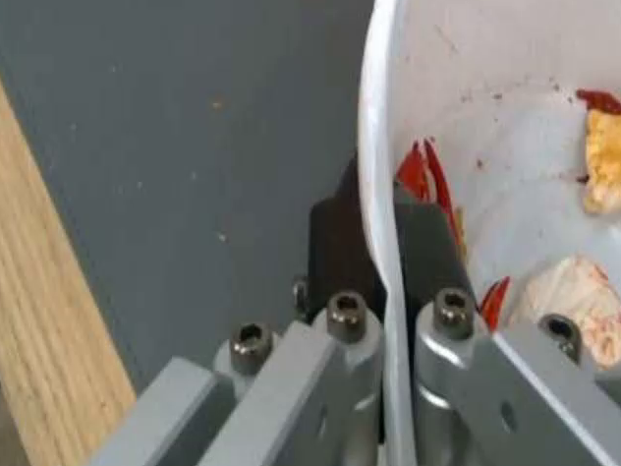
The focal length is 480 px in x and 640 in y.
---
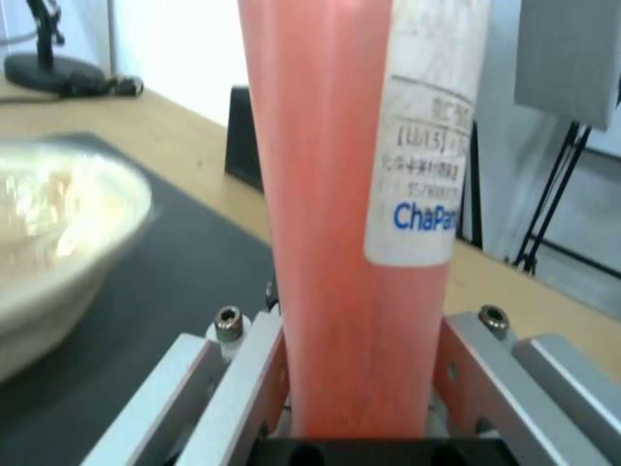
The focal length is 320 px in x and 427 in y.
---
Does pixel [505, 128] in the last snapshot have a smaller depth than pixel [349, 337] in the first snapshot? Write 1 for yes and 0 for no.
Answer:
0
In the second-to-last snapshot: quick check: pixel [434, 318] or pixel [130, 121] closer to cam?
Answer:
Pixel [434, 318]
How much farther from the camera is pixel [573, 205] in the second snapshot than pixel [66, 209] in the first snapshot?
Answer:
190.2 cm
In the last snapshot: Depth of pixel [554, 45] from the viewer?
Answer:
About 123.0 cm
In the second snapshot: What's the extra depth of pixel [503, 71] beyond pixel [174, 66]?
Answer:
About 150.9 cm
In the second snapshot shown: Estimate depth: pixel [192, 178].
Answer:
About 41.8 cm
